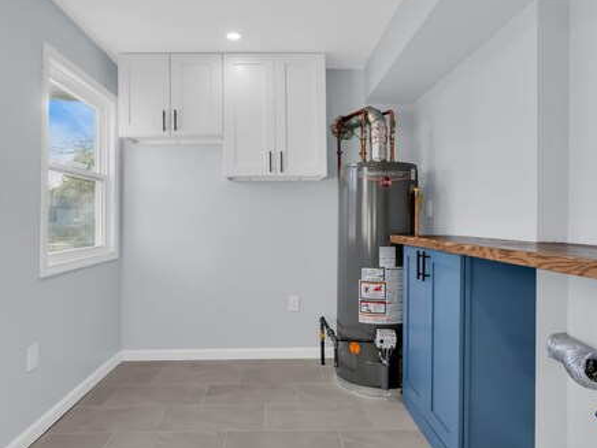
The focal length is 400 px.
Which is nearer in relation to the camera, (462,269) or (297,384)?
(462,269)

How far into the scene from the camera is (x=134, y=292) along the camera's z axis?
3.29 meters

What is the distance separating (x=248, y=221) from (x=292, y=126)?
2.81 ft

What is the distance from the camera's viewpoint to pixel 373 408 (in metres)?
2.49

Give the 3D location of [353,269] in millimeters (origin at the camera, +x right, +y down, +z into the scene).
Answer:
(364, 297, 2687)

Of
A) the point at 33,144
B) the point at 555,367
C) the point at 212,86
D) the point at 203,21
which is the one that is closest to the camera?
the point at 555,367

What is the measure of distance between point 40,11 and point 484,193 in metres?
2.62

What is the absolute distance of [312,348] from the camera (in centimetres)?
336

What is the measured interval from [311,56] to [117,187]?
1844 millimetres

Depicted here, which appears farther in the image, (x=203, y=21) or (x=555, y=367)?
(x=203, y=21)

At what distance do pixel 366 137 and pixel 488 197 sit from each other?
119 cm

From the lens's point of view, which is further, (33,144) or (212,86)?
(212,86)

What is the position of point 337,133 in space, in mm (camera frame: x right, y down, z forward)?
(300, -711, 3116)

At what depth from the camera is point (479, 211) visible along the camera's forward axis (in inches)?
87.3

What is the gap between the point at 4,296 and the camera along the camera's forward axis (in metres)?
1.87

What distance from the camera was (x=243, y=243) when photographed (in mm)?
3315

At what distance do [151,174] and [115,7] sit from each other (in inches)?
51.5

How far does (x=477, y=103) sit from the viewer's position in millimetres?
2231

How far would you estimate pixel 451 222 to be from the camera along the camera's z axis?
2.61m

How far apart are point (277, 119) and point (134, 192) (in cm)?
133

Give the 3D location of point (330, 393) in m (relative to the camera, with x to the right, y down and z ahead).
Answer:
(0.21, 1.12, 2.69)

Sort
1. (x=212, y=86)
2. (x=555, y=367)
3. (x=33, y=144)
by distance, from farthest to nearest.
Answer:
(x=212, y=86) → (x=33, y=144) → (x=555, y=367)

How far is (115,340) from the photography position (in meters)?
3.19
